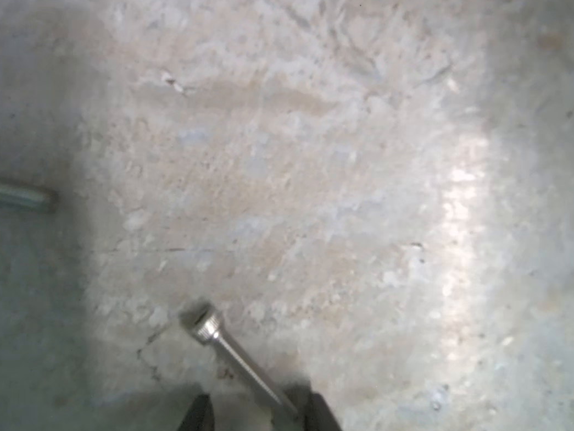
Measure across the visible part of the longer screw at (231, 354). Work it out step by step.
Physical size ≈ 3.3 cm
Edges: (198, 314), (277, 411)
Size in the image = √((277 - 198)² + (411 - 314)²) = 125 px
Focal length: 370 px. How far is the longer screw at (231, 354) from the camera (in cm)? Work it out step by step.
Distance = focal length × physical size / size in the image = 370 × 3.3 / 125 = 9.8 cm
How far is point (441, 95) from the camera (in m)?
0.085
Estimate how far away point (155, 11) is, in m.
0.083
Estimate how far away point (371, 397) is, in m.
0.099
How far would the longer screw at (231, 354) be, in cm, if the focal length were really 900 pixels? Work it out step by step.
Distance = focal length × physical size / size in the image = 900 × 3.3 / 125 = 23.8 cm
